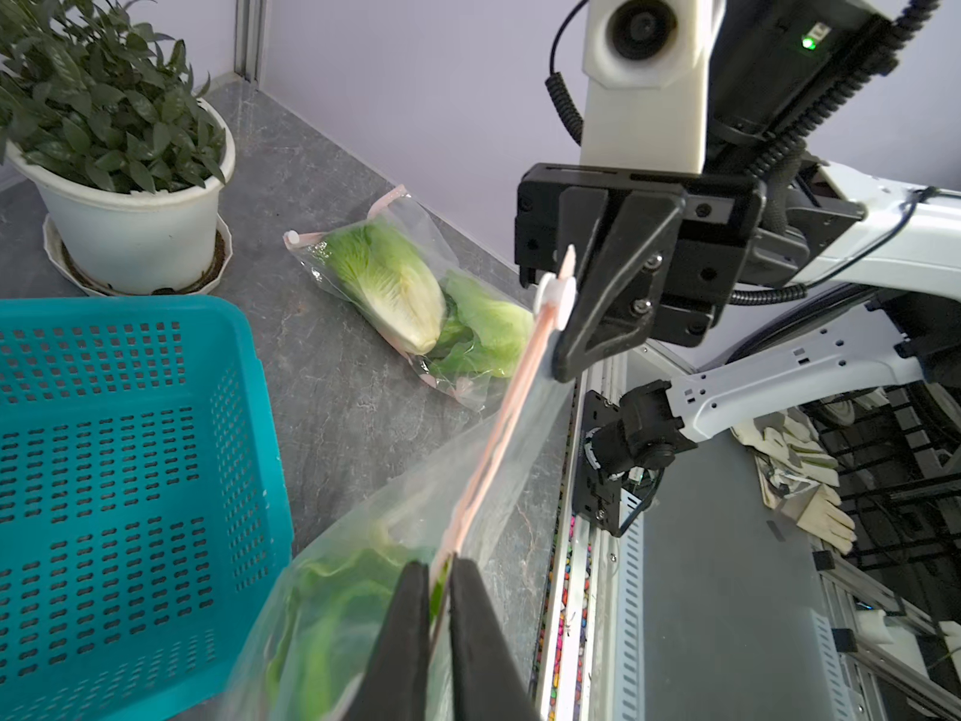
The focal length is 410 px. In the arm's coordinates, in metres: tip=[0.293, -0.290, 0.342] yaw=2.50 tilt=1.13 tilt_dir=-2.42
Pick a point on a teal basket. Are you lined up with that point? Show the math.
Teal basket: at (72, 534)
Going straight down, the gripper lands at: (279, 639)
Offset right in the picture ~ -0.169 m
Offset up in the picture ~ 0.062 m
Picture right, in the arm's axes = (cos(yaw), sin(yaw)) = (cos(2.50), sin(2.50)) = (-0.801, 0.598)
Picture up, in the arm's axes = (-sin(yaw), cos(yaw)) = (-0.598, -0.801)
Move = offset right * picture right + offset up * picture up = -0.169 * (-0.801, 0.598) + 0.062 * (-0.598, -0.801) = (0.098, -0.151) m
New position = tip + move = (0.293, -0.290) + (0.098, -0.151) = (0.391, -0.441) m
Length of the move = sqrt(0.098**2 + (-0.151)**2) = 0.180 m
Lined up (within 0.02 m)? 0.180 >= 0.02, so no
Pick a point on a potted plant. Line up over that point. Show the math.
Potted plant: at (92, 111)
Going straight down, the gripper lands at: (279, 639)
Offset right in the picture ~ -0.215 m
Offset up in the picture ~ 0.298 m
Picture right, in the arm's axes = (cos(yaw), sin(yaw)) = (cos(2.50), sin(2.50)) = (-0.801, 0.598)
Picture up, in the arm's axes = (-sin(yaw), cos(yaw)) = (-0.598, -0.801)
Move = offset right * picture right + offset up * picture up = -0.215 * (-0.801, 0.598) + 0.298 * (-0.598, -0.801) = (-0.006, -0.367) m
New position = tip + move = (0.293, -0.290) + (-0.006, -0.367) = (0.287, -0.657) m
Length of the move = sqrt((-0.006)**2 + (-0.367)**2) = 0.367 m
Lined up already (within 0.02 m)? 0.367 >= 0.02, so no
